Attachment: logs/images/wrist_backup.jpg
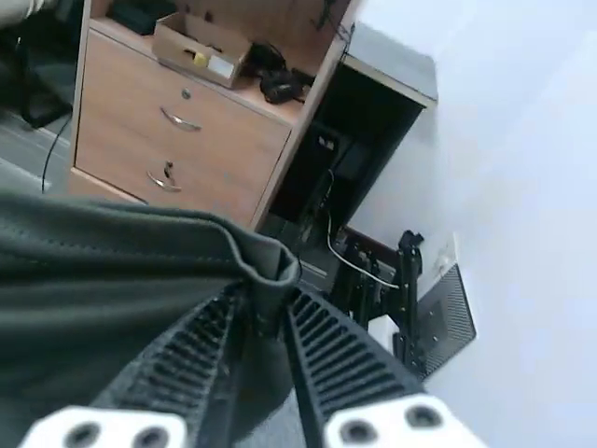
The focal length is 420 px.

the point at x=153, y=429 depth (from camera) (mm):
72
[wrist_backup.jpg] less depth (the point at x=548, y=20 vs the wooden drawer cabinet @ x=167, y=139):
wooden drawer cabinet @ x=167, y=139
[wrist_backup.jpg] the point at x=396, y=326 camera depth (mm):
1225
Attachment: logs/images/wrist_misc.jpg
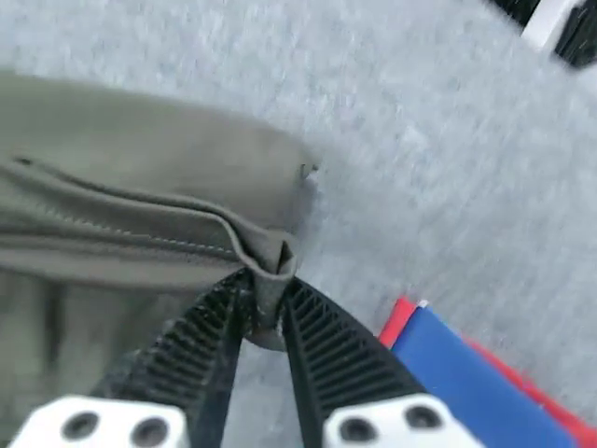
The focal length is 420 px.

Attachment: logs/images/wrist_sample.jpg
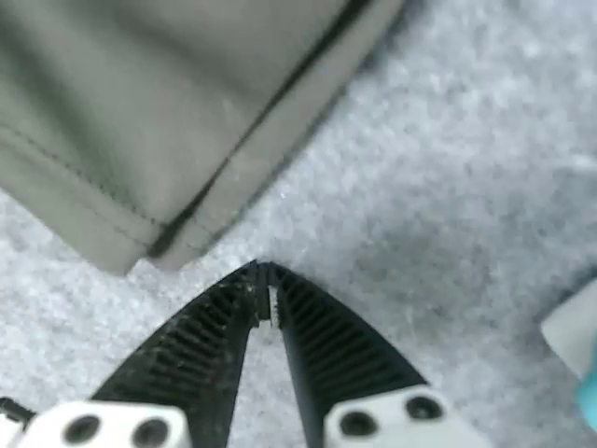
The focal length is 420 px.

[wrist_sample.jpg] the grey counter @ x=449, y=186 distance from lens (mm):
101
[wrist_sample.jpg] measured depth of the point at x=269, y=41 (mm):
89
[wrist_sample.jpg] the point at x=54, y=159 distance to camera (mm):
108
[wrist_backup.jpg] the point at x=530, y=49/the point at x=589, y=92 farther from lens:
point at x=530, y=49
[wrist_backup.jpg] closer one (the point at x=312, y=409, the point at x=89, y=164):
point at x=312, y=409
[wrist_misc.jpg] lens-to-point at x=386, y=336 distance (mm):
251
